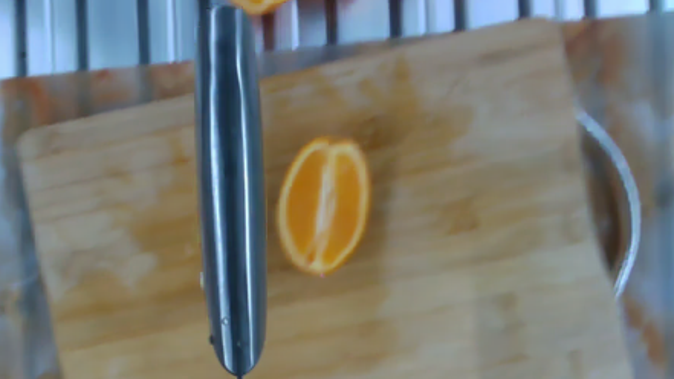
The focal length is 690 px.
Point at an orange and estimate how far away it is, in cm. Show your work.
Pixel: (326, 191)
Edges: (314, 272), (333, 137)
Size in pixels = √((333 - 314)² + (272 - 137)²) = 136 px
Real size ≈ 7.6 cm
Depth = focal length · real size / size in pixels = 690 · 7.6 / 136 = 38.6 cm
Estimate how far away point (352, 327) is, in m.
0.42
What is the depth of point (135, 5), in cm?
44.4
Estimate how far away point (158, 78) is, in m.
0.44
